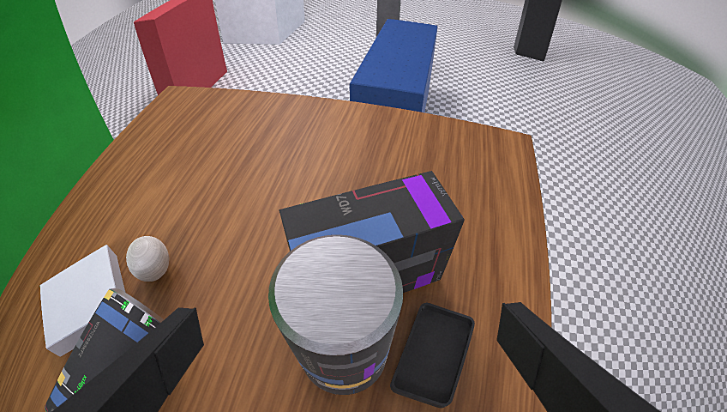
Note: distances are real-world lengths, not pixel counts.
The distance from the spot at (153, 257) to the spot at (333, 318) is 21 cm.
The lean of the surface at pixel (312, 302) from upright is 90 degrees.
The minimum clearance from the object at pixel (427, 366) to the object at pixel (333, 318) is 1 cm.
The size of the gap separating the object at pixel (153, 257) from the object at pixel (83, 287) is 2 cm.
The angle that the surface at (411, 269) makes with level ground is 90 degrees.
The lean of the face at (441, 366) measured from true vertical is 90 degrees.
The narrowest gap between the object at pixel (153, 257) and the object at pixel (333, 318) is 14 cm.
